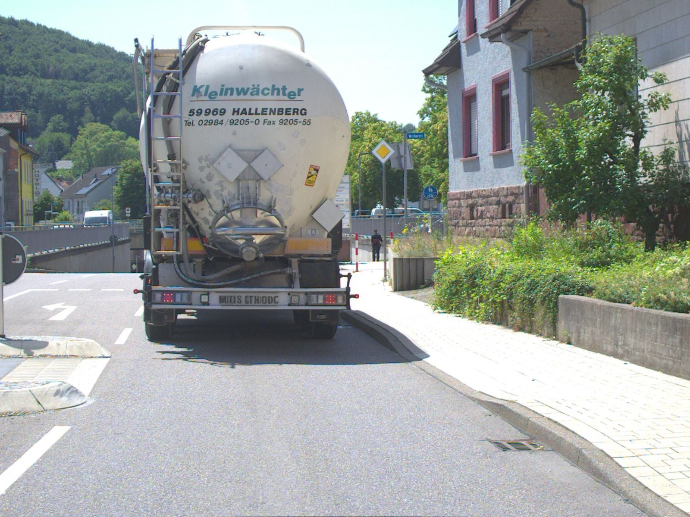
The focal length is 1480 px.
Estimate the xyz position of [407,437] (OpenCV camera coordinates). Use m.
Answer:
(0.45, 1.28, 10.64)

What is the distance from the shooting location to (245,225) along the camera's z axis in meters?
16.7

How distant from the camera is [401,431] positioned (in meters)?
11.0

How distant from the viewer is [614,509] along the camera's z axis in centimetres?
796

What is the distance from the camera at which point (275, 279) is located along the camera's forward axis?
17111mm

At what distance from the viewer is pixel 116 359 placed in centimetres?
1636

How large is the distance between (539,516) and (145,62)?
1006 cm

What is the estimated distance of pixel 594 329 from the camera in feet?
51.9

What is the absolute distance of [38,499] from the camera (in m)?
8.05

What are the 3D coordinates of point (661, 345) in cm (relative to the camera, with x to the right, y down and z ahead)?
(289, 79, 1354)

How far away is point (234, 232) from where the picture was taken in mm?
16288

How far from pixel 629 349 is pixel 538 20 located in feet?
52.1

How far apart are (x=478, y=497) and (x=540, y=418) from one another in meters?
2.70

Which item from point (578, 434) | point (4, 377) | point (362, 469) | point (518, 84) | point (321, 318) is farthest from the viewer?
point (518, 84)

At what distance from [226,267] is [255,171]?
1357 millimetres

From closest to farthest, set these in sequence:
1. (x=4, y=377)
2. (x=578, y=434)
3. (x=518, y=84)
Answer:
(x=578, y=434) < (x=4, y=377) < (x=518, y=84)

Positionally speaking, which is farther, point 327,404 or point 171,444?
point 327,404

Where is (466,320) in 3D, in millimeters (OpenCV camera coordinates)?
(1694, 859, 20600)

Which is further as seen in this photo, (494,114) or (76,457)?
(494,114)

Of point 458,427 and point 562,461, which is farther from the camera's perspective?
point 458,427

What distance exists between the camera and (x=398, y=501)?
26.6ft

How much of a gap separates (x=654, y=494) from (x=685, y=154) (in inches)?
501

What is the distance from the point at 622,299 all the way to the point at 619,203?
18.2 feet
